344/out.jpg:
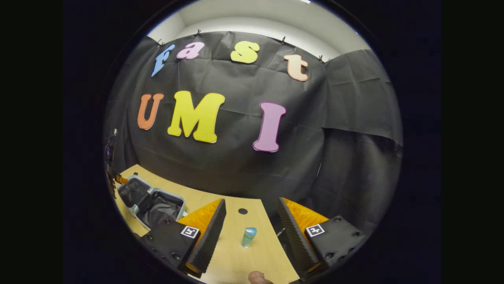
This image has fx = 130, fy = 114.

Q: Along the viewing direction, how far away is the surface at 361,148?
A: 571 millimetres.
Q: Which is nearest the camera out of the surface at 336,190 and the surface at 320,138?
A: The surface at 336,190.
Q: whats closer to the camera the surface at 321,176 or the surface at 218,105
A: The surface at 218,105.
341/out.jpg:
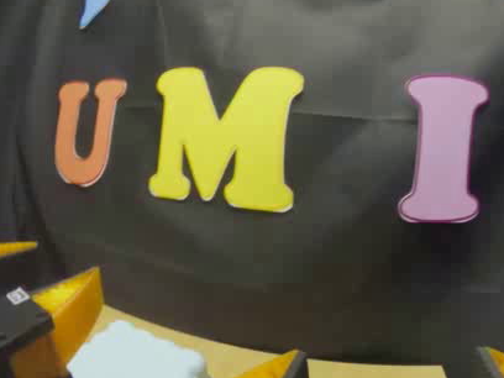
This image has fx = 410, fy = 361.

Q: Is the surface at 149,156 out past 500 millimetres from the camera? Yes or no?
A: Yes.
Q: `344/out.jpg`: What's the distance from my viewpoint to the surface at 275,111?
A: 724 millimetres.
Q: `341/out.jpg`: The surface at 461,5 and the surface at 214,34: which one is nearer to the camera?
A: The surface at 461,5.
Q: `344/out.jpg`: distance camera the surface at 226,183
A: 810 millimetres.
